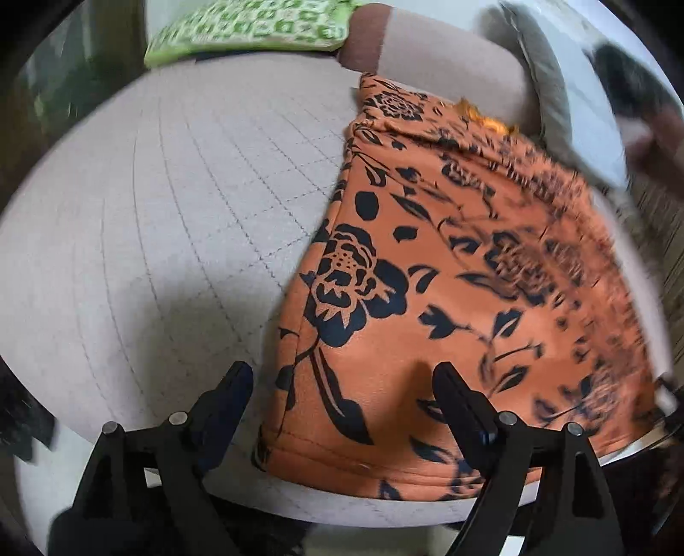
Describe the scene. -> An orange garment or cloth with a dark floral print lies spread over a pale quilted surface, with two black gripper fingers in front of it. Behind it are a green and white patterned item, a brown and beige cushion-like item and a pale grey-blue one. The view is curved at the edges, as from a wide-angle lens.
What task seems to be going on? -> The gripper seems to be about to handle or fold the orange floral fabric.
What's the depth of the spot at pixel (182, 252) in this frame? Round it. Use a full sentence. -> The spot at pixel (182, 252) has a depth from the camera of 15 cm.
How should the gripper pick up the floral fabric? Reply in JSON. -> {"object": "orange floral fabric", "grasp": "pinch the near hem between the fingers", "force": "gentle", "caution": "avoid catching the quilted surface underneath"}
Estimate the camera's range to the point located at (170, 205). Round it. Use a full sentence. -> The estimated depth of the point located at (170, 205) from the camera is 16 cm.
